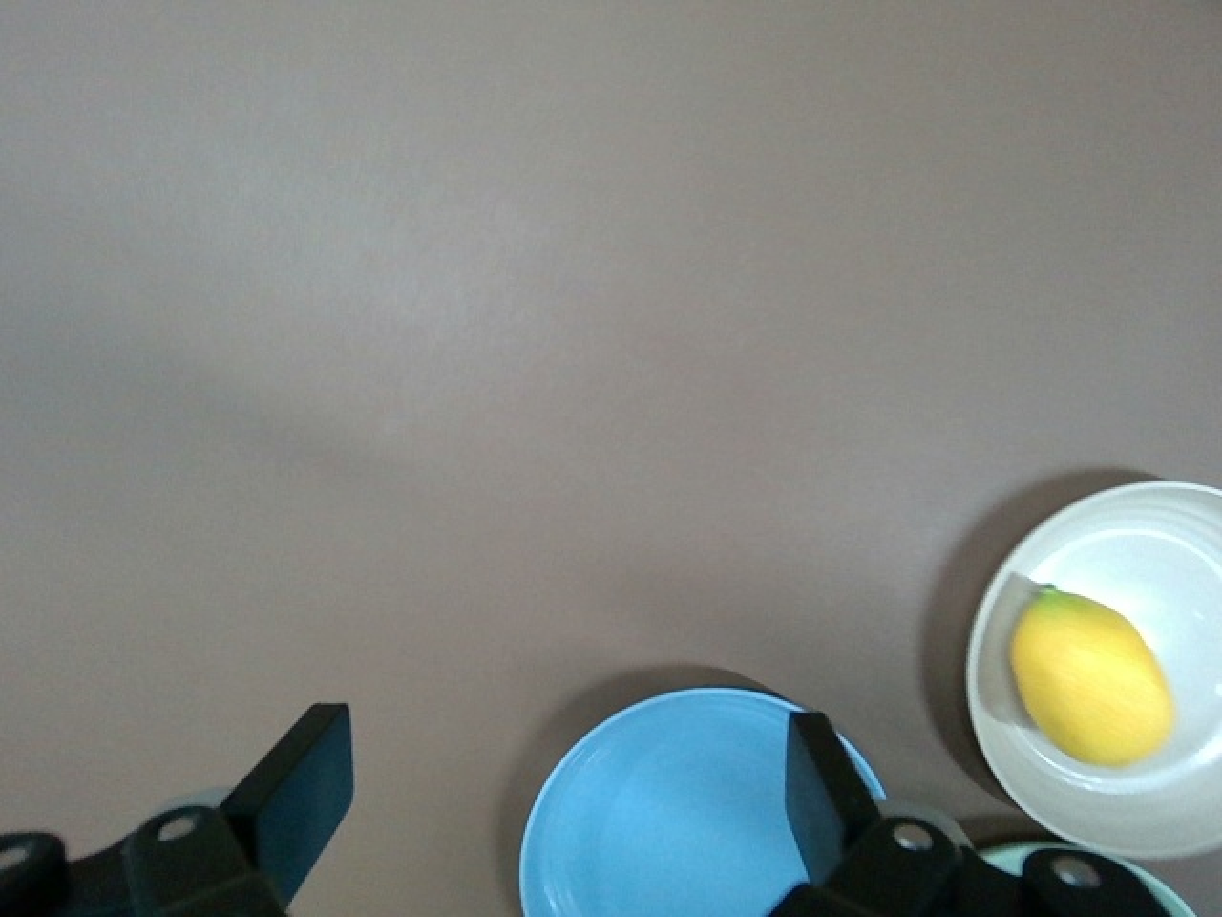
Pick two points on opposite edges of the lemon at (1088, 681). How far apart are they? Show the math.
Actual size ~ 6.7 cm
Edges: (1041, 730), (1138, 632)
Size in the image = sqrt((1138 - 1041)**2 + (730 - 632)**2) = 138 px
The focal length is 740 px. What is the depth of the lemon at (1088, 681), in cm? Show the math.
Distance = focal length * actual size / size in the image = 740 * 6.7 / 138 = 35.9 cm
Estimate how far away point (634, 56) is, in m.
0.379
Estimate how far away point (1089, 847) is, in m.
0.385
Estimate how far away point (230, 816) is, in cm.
11.3
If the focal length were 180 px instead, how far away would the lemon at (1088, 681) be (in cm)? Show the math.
Distance = focal length * actual size / size in the image = 180 * 6.7 / 138 = 8.7 cm
